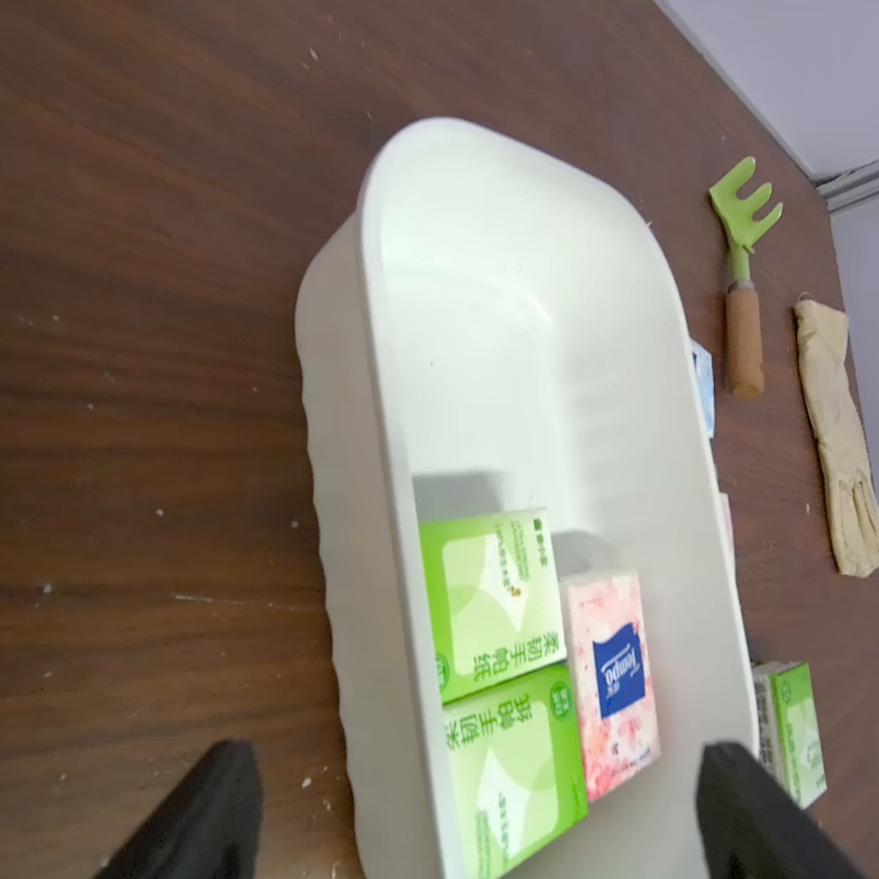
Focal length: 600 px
Q: Along the gripper's pointing direction, how far is the fingertip plane from the green packet seen at (495, 603)? (in millimeters)
A: Something like 88mm.
Q: Is the target, the blue label seen at (620, 667), left or right of where the fingers are?
A: Right, that's it.
Q: Is the box seen at (602, 596) positioned less than 200mm from the arm's fingertips? Answer yes or no.
A: Yes
Q: How far is the blue label seen at (620, 667) from me, looking through this camera? (in millimeters)
A: About 237mm from the camera.
